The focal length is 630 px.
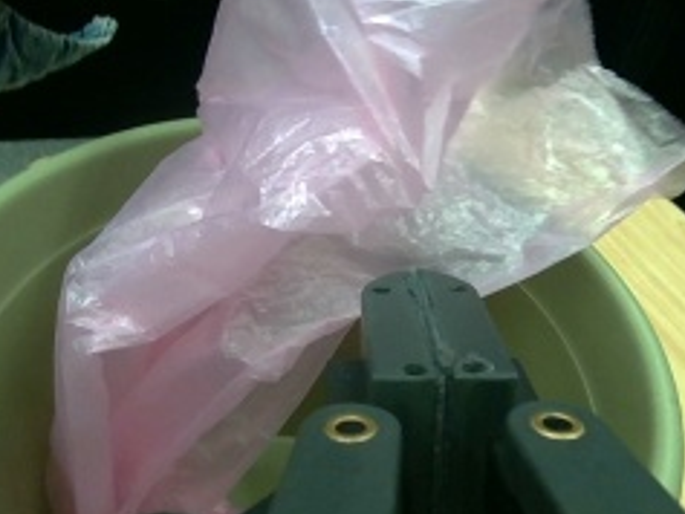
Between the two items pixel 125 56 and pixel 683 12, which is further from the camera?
pixel 683 12

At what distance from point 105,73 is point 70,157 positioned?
122.6 centimetres

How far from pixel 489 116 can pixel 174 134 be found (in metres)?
0.136

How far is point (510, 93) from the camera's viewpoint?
0.155 meters

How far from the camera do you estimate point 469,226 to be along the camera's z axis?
0.140 m

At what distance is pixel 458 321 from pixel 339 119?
0.067 meters

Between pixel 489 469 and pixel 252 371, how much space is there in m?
0.062

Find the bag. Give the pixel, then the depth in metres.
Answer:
(328, 192), 0.130 metres

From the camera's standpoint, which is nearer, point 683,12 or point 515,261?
point 515,261

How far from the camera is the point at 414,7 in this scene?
0.146 metres

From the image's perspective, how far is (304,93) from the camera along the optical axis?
154 millimetres

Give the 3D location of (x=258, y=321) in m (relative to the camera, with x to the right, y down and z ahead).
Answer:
(-0.018, 0.014, 0.135)

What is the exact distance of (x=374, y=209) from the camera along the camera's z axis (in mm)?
135

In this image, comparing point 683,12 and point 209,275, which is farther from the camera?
point 683,12

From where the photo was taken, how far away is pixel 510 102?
155 mm

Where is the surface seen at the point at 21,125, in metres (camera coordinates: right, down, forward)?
(-0.673, -0.276, 1.344)

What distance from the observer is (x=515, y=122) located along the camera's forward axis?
153 millimetres

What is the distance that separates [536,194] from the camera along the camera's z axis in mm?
144
